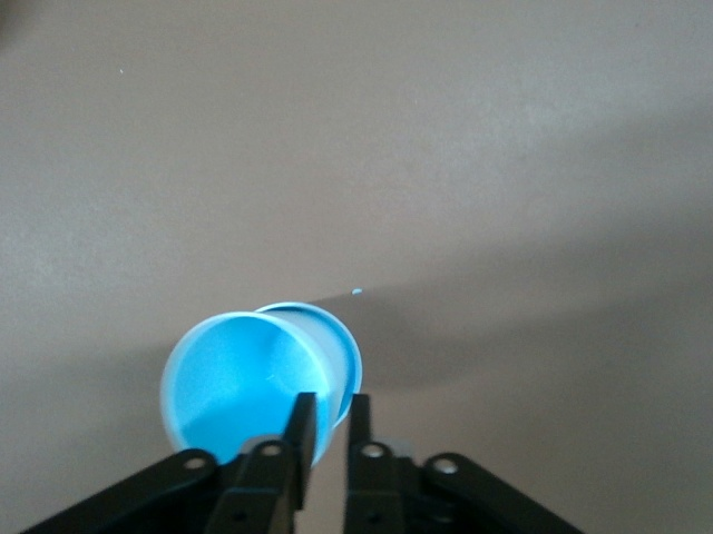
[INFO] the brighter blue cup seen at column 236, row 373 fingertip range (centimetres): 8.4
